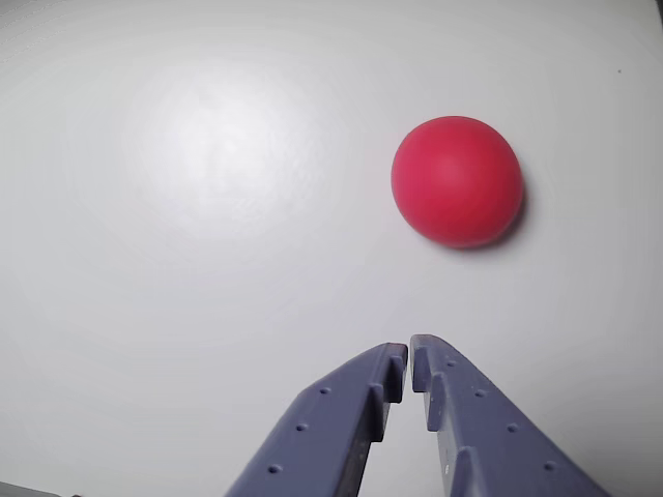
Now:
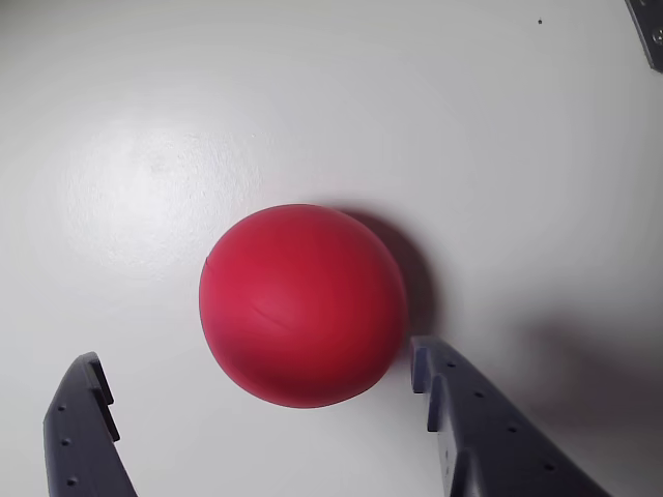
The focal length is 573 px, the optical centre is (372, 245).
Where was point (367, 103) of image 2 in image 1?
[515, 103]
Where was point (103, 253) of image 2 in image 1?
[300, 142]
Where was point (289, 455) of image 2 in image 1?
[396, 324]
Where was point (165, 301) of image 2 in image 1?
[341, 189]
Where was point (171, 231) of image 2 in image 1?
[361, 143]
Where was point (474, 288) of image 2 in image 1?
[553, 238]
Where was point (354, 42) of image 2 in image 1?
[515, 64]
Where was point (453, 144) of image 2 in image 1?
[561, 144]
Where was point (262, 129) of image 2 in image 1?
[444, 98]
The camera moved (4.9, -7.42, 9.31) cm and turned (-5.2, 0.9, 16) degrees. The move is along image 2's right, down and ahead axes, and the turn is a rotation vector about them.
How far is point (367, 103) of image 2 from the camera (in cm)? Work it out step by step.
Match in image 1: (515, 103)
Lens distortion: too large to triangulate
Depth ≈ 20.5 cm
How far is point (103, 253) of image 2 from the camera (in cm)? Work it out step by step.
Match in image 1: (300, 142)
Lens distortion: too large to triangulate
Depth ≈ 21.2 cm
